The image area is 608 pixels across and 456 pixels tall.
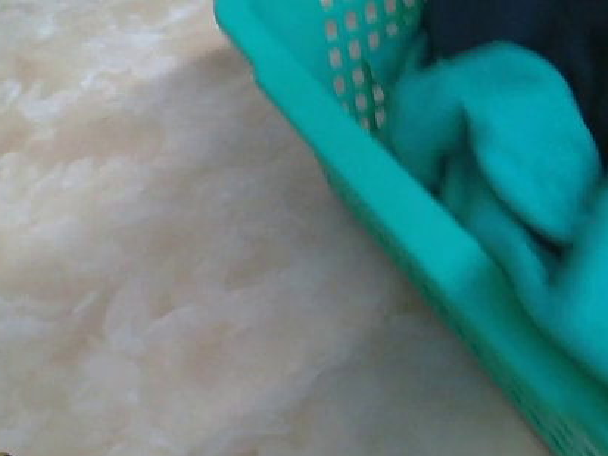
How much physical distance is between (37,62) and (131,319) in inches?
8.23

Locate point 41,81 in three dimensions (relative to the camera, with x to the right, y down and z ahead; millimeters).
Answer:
(-163, -91, 367)

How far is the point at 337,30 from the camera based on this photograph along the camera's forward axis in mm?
273

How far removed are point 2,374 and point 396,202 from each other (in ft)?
0.627

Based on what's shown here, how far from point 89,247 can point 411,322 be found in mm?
162

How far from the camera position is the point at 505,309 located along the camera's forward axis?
15.2 cm

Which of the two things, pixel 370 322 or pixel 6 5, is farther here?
pixel 6 5

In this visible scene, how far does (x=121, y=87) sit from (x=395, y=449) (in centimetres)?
26.5

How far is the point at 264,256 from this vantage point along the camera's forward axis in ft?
0.914

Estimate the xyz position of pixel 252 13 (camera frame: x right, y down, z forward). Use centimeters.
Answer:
(-2.0, -8.4, 23.5)

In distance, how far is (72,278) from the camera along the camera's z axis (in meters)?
0.278

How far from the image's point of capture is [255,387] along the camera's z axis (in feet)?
0.784

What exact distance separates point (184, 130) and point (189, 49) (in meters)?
0.072

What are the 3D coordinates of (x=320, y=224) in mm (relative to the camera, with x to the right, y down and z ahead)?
(8, -1, 288)

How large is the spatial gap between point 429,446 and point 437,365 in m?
0.035

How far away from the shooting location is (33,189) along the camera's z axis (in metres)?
0.314

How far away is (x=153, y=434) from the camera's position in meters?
0.229

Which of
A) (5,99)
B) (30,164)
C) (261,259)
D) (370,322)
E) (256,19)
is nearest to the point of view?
(256,19)

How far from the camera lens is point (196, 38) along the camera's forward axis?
382 mm

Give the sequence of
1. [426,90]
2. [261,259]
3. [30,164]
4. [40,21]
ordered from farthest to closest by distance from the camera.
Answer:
[40,21], [30,164], [261,259], [426,90]

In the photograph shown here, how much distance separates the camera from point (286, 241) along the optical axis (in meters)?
0.283

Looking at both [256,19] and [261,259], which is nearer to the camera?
[256,19]

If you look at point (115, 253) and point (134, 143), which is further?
point (134, 143)
